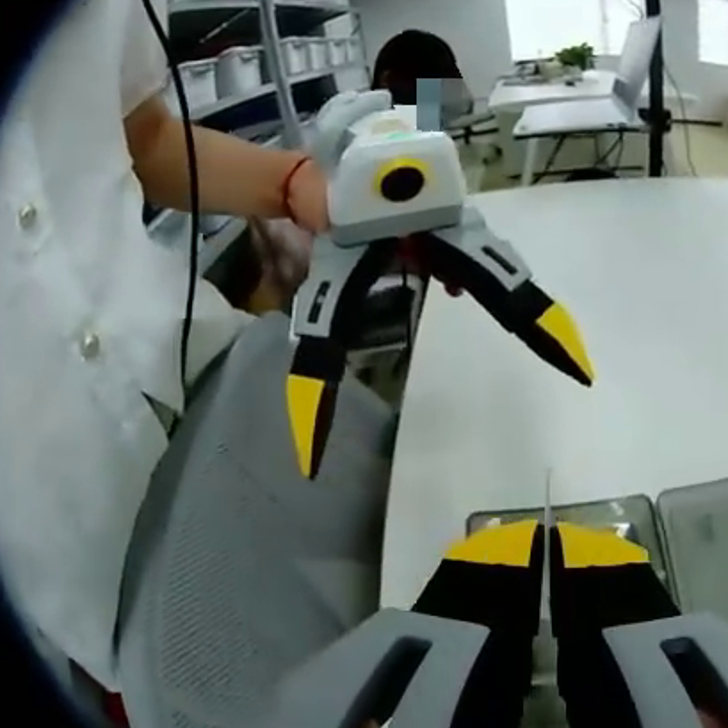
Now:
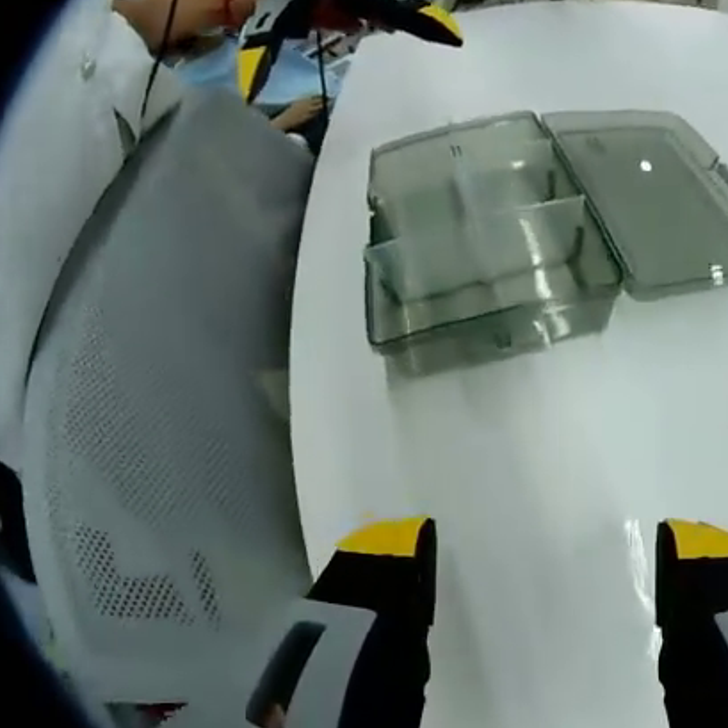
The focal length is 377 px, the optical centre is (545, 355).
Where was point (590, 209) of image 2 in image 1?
hidden
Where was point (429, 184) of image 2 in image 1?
hidden
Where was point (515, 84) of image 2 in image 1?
[623, 359]
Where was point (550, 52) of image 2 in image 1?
[661, 293]
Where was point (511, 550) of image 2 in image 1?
out of view
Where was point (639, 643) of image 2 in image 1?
out of view
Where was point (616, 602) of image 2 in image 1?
out of view
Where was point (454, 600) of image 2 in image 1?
out of view
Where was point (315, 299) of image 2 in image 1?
hidden
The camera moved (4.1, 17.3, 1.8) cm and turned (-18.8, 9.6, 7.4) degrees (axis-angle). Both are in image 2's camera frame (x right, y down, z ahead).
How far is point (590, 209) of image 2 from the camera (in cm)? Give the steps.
Same point in image 1: hidden, so can't triangulate
Depth by eye ≈ 18.0 cm
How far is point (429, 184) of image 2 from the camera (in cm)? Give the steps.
Same point in image 1: hidden, so can't triangulate
Depth by eye ≈ 25.1 cm
